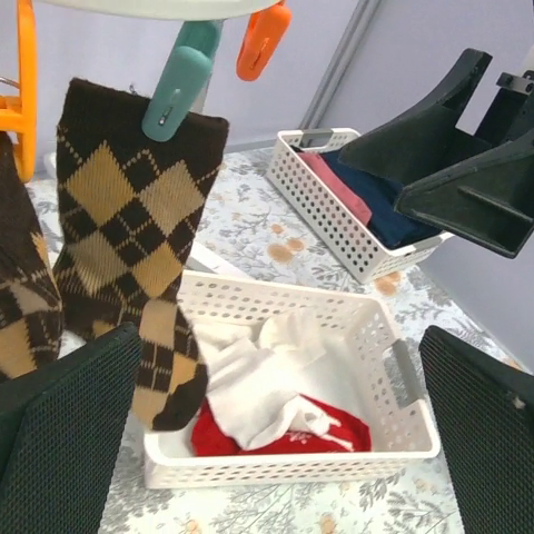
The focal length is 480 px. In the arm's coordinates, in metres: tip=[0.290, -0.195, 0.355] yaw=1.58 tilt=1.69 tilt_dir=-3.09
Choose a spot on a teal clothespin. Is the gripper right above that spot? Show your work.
Teal clothespin: at (187, 71)
Where the gripper would land: below the image
Gap right in the image: about -0.052 m
Gap up in the image: about 0.095 m
Image right, in the arm's axes = (cos(yaw), sin(yaw)) = (cos(1.58), sin(1.58)) = (-0.009, 1.000)
Image up, in the arm's axes = (-sin(yaw), cos(yaw)) = (-1.000, -0.009)
Move = gap right * image right + gap up * image up = -0.052 * (-0.009, 1.000) + 0.095 * (-1.000, -0.009) = (-0.095, -0.053) m
Goal = tip + move = (0.290, -0.195) + (-0.095, -0.053) = (0.195, -0.248) m
Distance to move = sqrt((-0.095)^2 + (-0.053)^2) = 0.109 m
Lined up (within 0.02 m)? 0.109 >= 0.02, so no
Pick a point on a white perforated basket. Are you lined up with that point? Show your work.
White perforated basket: at (239, 300)
Where the gripper would land: below the image
Gap right in the image: about 0.057 m
Gap up in the image: about 0.289 m
Image right, in the arm's axes = (cos(yaw), sin(yaw)) = (cos(1.58), sin(1.58)) = (-0.009, 1.000)
Image up, in the arm's axes = (-sin(yaw), cos(yaw)) = (-1.000, -0.009)
Move = gap right * image right + gap up * image up = 0.057 * (-0.009, 1.000) + 0.289 * (-1.000, -0.009) = (-0.290, 0.054) m
Goal = tip + move = (0.290, -0.195) + (-0.290, 0.054) = (0.000, -0.141) m
Distance to move = sqrt((-0.290)^2 + 0.054^2) = 0.295 m
Lined up (within 0.02 m)? 0.295 >= 0.02, so no
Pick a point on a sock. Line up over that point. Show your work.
Sock: at (135, 180)
Where the gripper would land: below the image
Gap right in the image: about -0.064 m
Gap up in the image: about 0.107 m
Image right, in the arm's axes = (cos(yaw), sin(yaw)) = (cos(1.58), sin(1.58)) = (-0.009, 1.000)
Image up, in the arm's axes = (-sin(yaw), cos(yaw)) = (-1.000, -0.009)
Move = gap right * image right + gap up * image up = -0.064 * (-0.009, 1.000) + 0.107 * (-1.000, -0.009) = (-0.106, -0.065) m
Goal = tip + move = (0.290, -0.195) + (-0.106, -0.065) = (0.184, -0.260) m
Distance to move = sqrt((-0.106)^2 + (-0.065)^2) = 0.124 m
Lined up before the move (within 0.02 m)? 0.124 >= 0.02, so no
